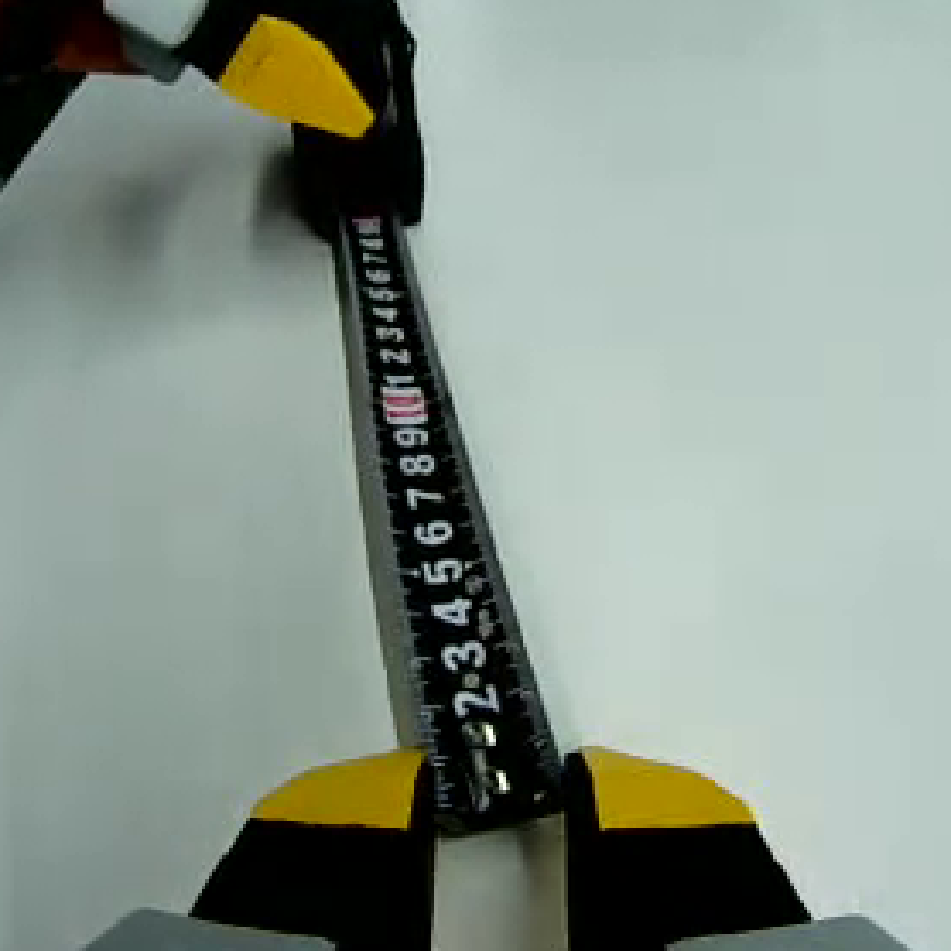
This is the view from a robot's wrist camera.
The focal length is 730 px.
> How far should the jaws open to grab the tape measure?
0.025 m
